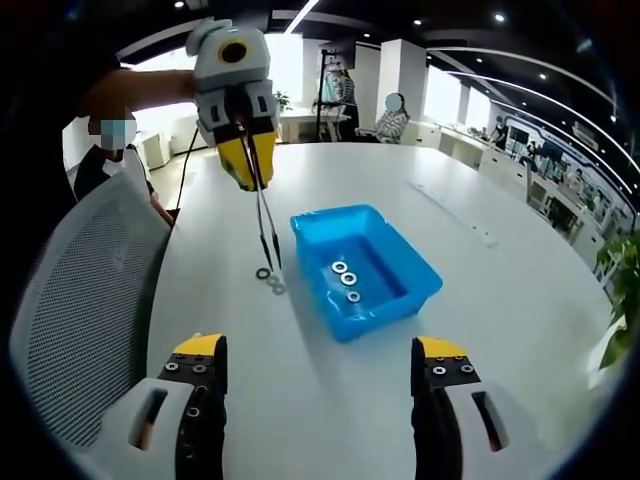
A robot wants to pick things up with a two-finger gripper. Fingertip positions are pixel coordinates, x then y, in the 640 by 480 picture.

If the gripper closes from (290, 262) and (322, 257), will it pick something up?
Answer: Yes

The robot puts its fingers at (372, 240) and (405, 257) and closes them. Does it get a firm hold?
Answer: No

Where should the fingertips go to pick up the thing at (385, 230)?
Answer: [[293, 268], [327, 266]]

